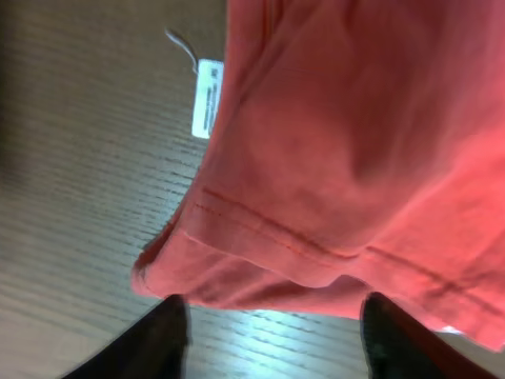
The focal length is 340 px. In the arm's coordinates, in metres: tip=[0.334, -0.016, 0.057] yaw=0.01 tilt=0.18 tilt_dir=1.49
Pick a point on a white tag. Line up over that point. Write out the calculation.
White tag: pixel (206, 99)
Where the gripper would land: (271, 244)
Offset right in the image ≈ -0.028 m
Offset up in the image ≈ 0.055 m
Image right, in the arm's axes = (cos(yaw), sin(yaw)) = (cos(0.01), sin(0.01)) = (1.000, 0.010)
Image up, in the arm's axes = (-sin(yaw), cos(yaw)) = (-0.010, 1.000)
Move = offset right × image right + offset up × image up = -0.028 × (1.000, 0.010) + 0.055 × (-0.010, 1.000) = (-0.029, 0.055) m
Target = tip + move = (0.334, -0.016) + (-0.029, 0.055) = (0.305, 0.039) m
Distance to move = √((-0.029)² + 0.055²) = 0.062 m
Lined up to begin with (within 0.02 m)? 0.062 ≥ 0.02, so no
